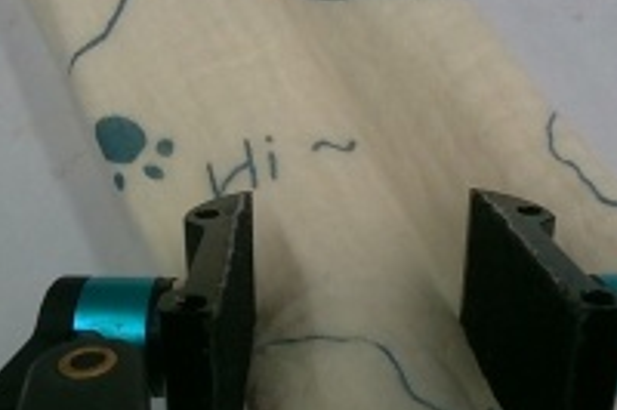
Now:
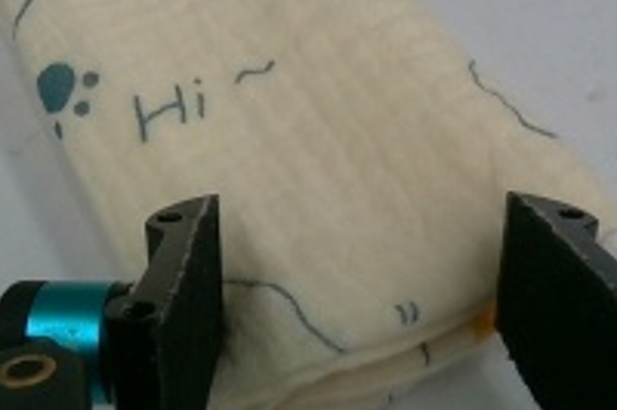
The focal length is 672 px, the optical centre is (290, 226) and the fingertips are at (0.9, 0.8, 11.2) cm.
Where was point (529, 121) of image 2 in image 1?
[609, 169]
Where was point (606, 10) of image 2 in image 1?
out of view
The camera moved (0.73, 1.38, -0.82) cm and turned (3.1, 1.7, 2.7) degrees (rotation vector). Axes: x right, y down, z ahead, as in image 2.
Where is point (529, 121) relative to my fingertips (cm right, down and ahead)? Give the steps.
Match in image 1: (609, 169)
Lens distortion: small
With the camera's turn undone = (609, 169) rotated by (-3.1, -1.7, -2.7) degrees = (582, 192)
Parallax in y = 192 - 121 = 71 px
Pixels from centre = 192 - 226 = -34 px
Depth = (focal length * move down - pixels from centre * move ahead) / parallax = (672 * 1.38 - (-34) * (-0.82)) / 71 = (927.36 - 27.88) / 71 = 899.48 / 71 = 12.7 cm
Right of the camera = (x - centre x) * depth / focal length = (529 - 290) * 12.7 / 672 = 4.5 cm
Down from the camera = (y - centre y) * depth / focal length = (121 - 226) * 12.7 / 672 = -2.0 cm
Offset = (right, down, depth) - fingertips = (4.5, -2.0, 12.7) - (0.9, 0.8, 11.2) = (3.6, -2.8, 1.5) cm
Between the fingers? no
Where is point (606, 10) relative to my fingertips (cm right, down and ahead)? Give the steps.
Match in image 1: out of view, so can't triangulate
Depth by eye ~ 14.9 cm
Right of the camera = (x - centre x) * depth / focal length = (606 - 290) * 14.9 / 672 = 7.0 cm
Down from the camera = (y - centre y) * depth / focal length = (10 - 226) * 14.9 / 672 = -4.8 cm
Offset = (right, down, depth) - fingertips = (7.0, -4.8, 14.9) - (0.9, 0.8, 11.2) = (6.1, -5.6, 3.7) cm
Between the fingers? no
